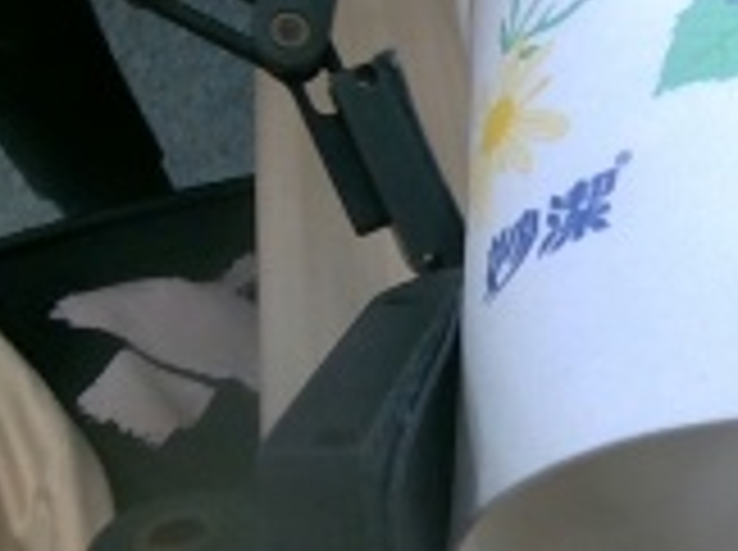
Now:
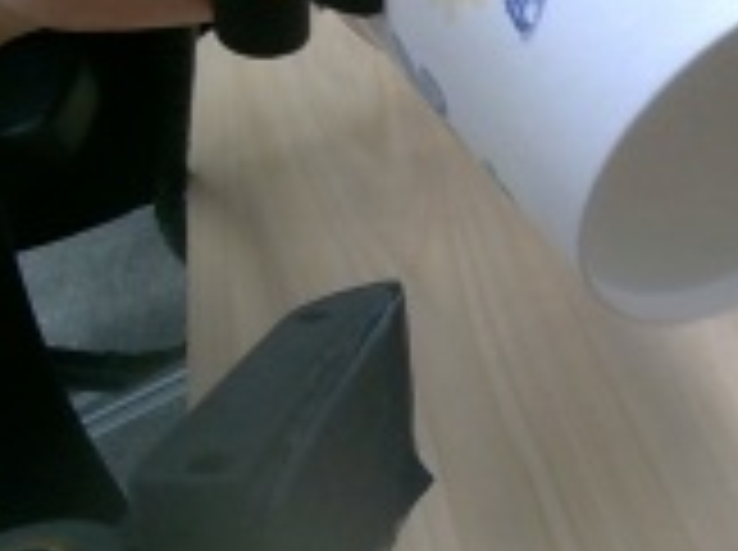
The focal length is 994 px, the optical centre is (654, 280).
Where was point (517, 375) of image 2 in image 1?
hidden
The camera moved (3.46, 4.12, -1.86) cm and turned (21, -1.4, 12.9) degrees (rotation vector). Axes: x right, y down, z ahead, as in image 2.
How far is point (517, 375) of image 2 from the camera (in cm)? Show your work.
In image 1: hidden, so can't triangulate
Depth ≈ 24.6 cm
